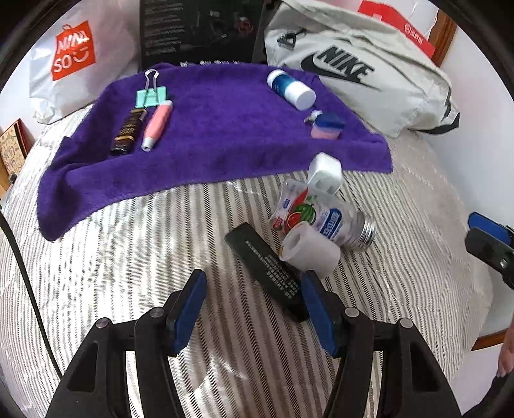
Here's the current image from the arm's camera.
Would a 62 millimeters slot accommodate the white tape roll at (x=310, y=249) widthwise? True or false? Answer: True
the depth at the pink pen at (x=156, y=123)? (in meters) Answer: Approximately 0.169 meters
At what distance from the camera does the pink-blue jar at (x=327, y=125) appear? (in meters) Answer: Approximately 0.180 meters
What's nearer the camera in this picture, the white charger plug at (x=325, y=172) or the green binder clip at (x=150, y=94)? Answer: The white charger plug
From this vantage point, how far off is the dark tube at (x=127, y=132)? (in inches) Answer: Approximately 6.3 inches
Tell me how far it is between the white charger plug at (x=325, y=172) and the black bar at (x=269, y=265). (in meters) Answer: Approximately 0.091 meters
